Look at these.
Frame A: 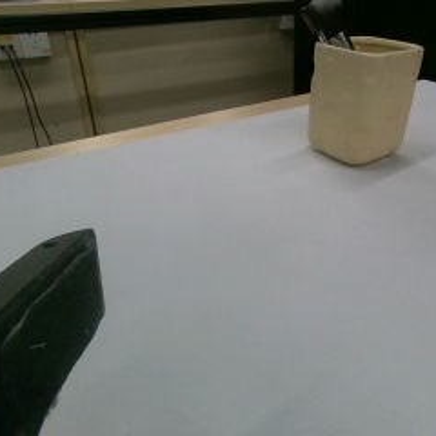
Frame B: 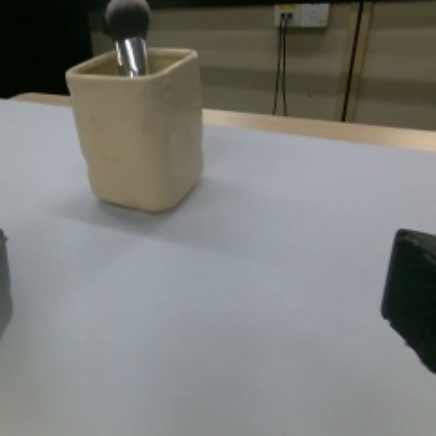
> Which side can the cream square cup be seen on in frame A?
Right.
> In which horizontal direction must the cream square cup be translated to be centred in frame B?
Right.
